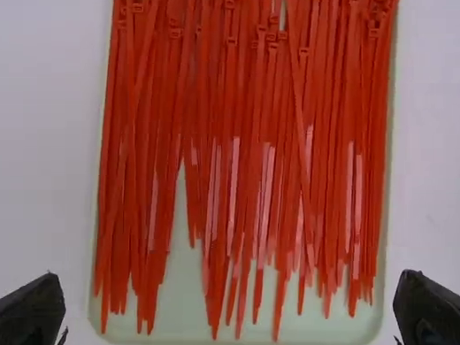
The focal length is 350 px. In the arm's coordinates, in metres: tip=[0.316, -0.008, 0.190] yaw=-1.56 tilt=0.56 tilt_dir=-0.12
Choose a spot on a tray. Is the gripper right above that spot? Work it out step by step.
Tray: pixel (180, 325)
Going straight down, the gripper lands at: (210, 228)
Offset right in the picture ~ -0.026 m
Offset up in the picture ~ -0.086 m
Picture right, in the arm's axes = (cos(yaw), sin(yaw)) = (cos(-1.56), sin(-1.56)) = (0.011, -1.000)
Picture up, in the arm's axes = (-sin(yaw), cos(yaw)) = (1.000, 0.011)
Move = offset right * picture right + offset up * picture up = -0.026 * (0.011, -1.000) + (-0.086) * (1.000, 0.011) = (-0.086, 0.025) m
Goal = tip + move = (0.316, -0.008) + (-0.086, 0.025) = (0.230, 0.017) m
Length of the move = sqrt((-0.086)**2 + 0.025**2) = 0.090 m
Lined up (within 0.02 m)? 0.090 >= 0.02, so no
